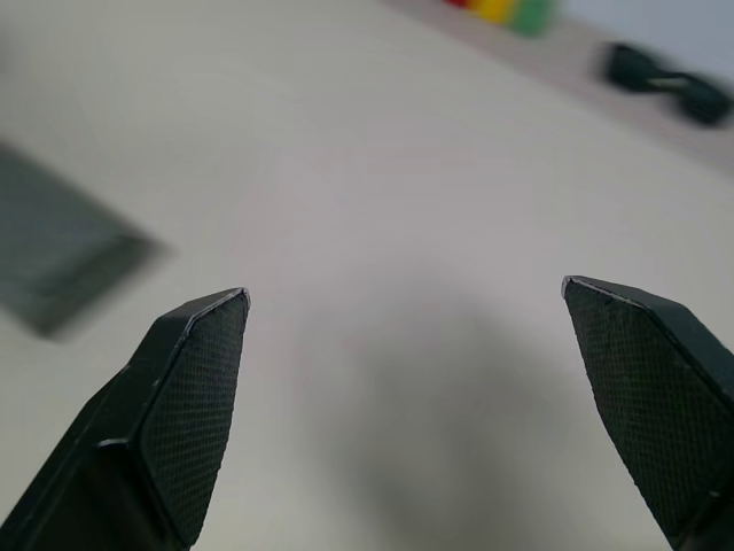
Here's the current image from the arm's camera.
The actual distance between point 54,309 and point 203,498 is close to 17 cm.
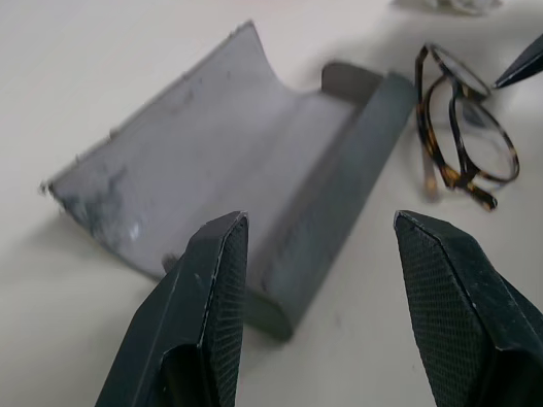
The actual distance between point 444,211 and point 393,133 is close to 4 cm.
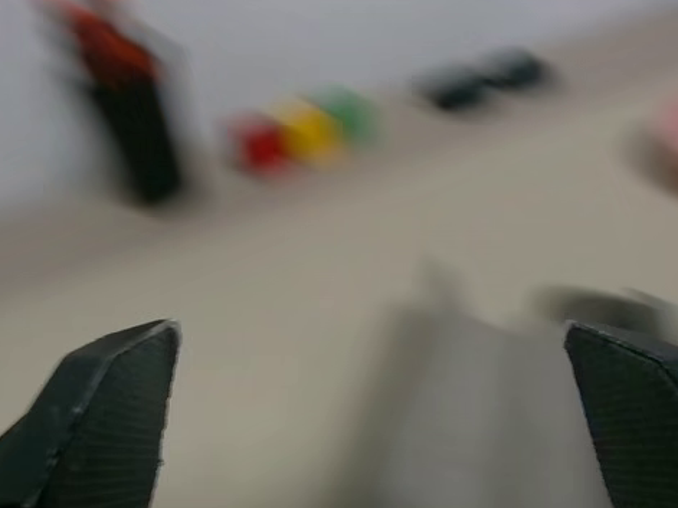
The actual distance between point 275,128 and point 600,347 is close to 44 cm.
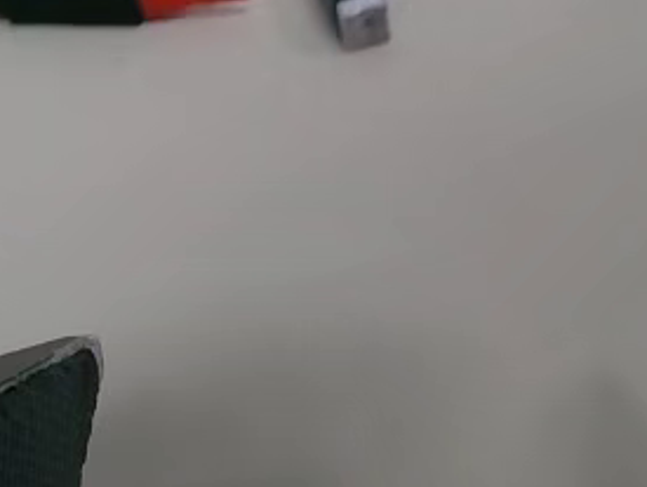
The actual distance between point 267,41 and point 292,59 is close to 1 cm.
